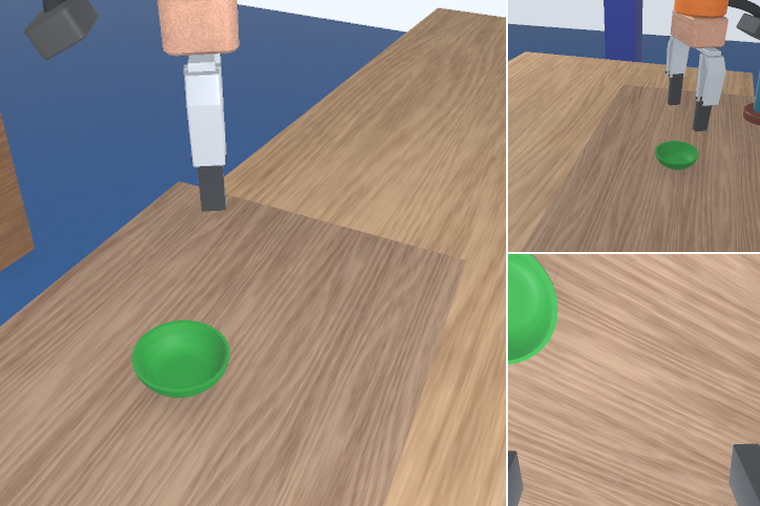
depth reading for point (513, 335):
26.6 centimetres
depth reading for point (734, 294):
26.6 centimetres
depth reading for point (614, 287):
26.1 centimetres
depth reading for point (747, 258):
25.5 centimetres
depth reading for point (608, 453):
32.6 centimetres
